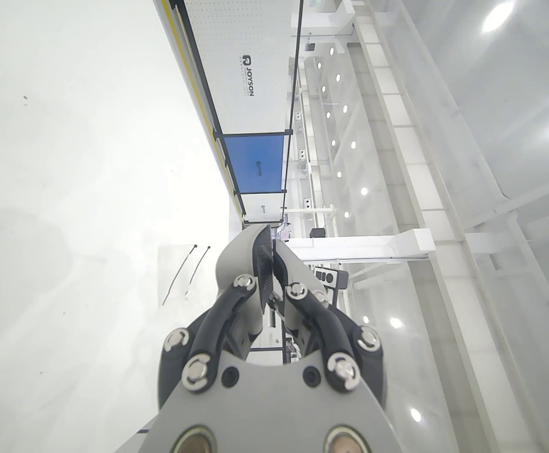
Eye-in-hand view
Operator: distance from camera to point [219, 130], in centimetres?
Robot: 238.3 centimetres
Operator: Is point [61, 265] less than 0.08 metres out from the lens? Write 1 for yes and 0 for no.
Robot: 0
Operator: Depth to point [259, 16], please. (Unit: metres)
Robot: 1.354 metres
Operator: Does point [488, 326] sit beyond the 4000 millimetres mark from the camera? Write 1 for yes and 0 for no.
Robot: 0
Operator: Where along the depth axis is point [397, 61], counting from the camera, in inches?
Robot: 132.8 inches
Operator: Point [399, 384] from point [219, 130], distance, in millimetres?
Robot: 4862 millimetres
